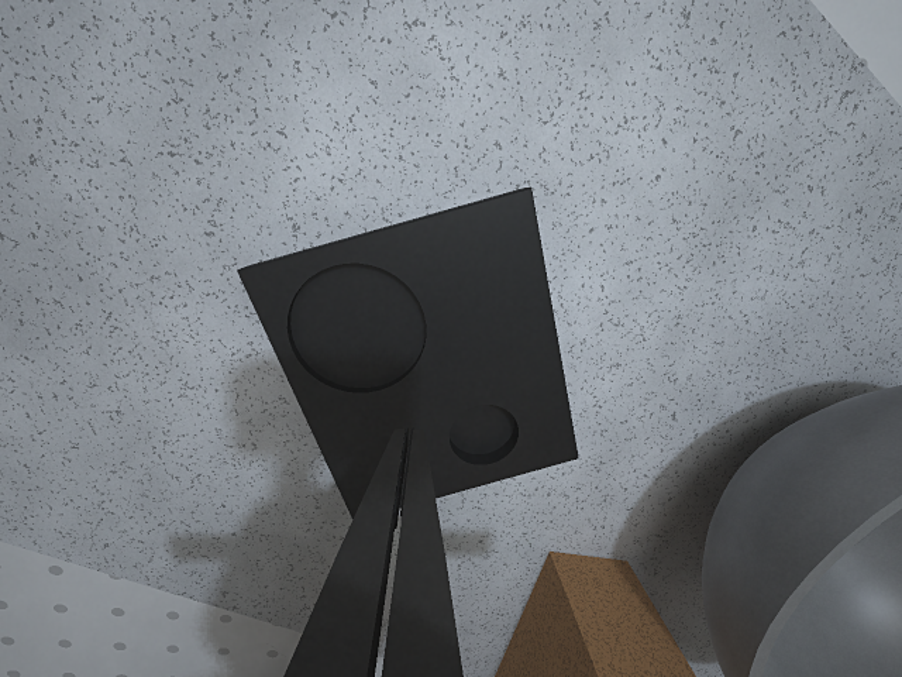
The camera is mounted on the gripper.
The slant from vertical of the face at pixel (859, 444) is 13°.
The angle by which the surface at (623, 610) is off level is 90°.
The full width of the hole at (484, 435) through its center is 28 millimetres.
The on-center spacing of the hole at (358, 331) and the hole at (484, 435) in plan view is 64 millimetres.
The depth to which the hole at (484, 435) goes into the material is 7 millimetres.
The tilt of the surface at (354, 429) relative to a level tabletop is 0°.
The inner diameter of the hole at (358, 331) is 47 millimetres.
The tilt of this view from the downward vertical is 20°.
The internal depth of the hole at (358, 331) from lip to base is 4 millimetres.
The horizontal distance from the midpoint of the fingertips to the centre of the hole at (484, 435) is 35 millimetres.
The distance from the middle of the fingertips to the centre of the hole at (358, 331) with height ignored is 29 millimetres.
